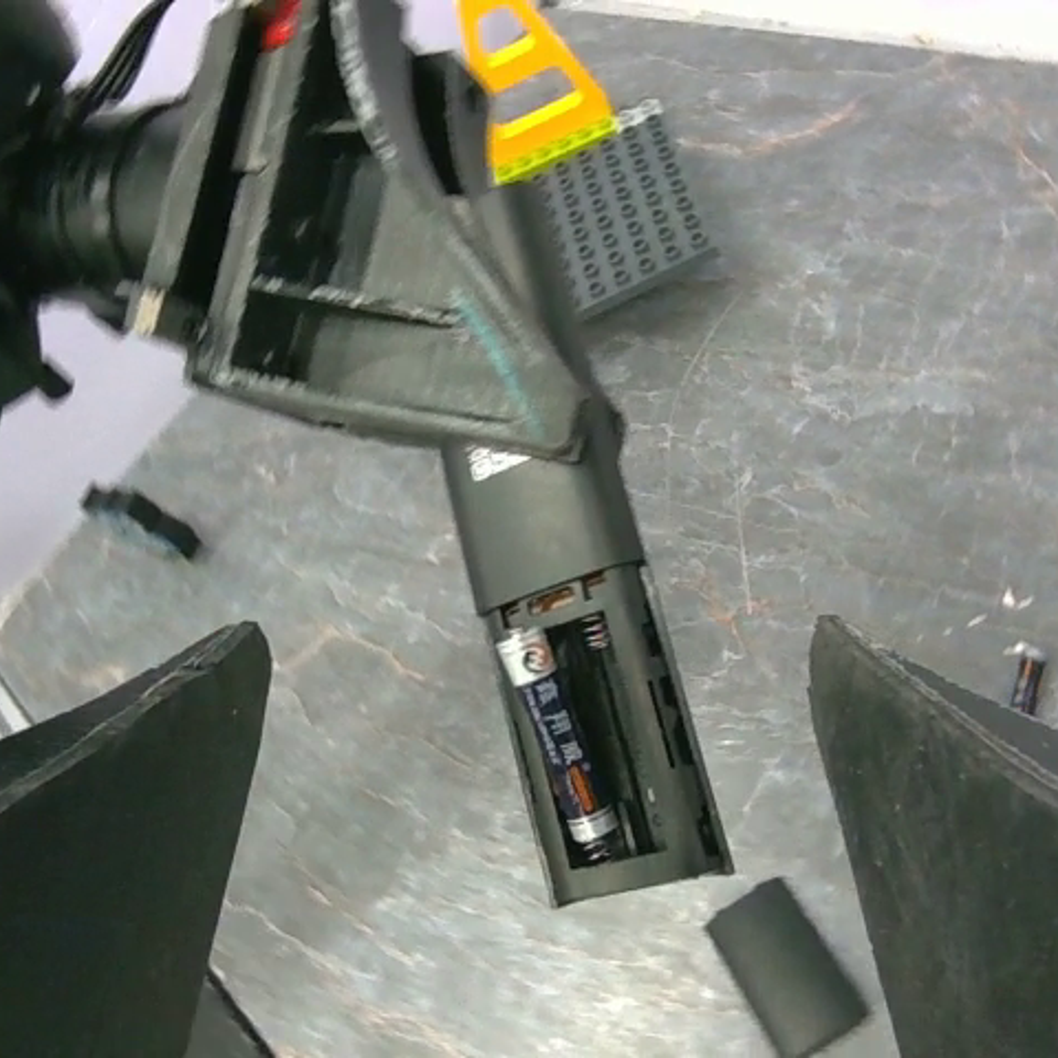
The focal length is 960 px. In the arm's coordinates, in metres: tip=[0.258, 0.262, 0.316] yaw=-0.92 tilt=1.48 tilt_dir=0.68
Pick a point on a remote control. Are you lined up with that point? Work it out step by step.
Remote control: at (587, 686)
Spot straight below the gripper: (621, 737)
Offset right in the image ≈ -0.006 m
Offset up in the image ≈ 0.011 m
Image right, in the arm's axes = (cos(yaw), sin(yaw)) = (cos(-0.92), sin(-0.92)) = (0.606, -0.796)
Image up, in the arm's axes = (-sin(yaw), cos(yaw)) = (0.796, 0.606)
Move = offset right × image right + offset up × image up = -0.006 × (0.606, -0.796) + 0.011 × (0.796, 0.606) = (0.005, 0.011) m
Target = tip + move = (0.258, 0.262) + (0.005, 0.011) = (0.263, 0.273) m
Length of the move = √(0.005² + 0.011²) = 0.012 m
Lined up (within 0.02 m)? 0.012 < 0.02, so yes
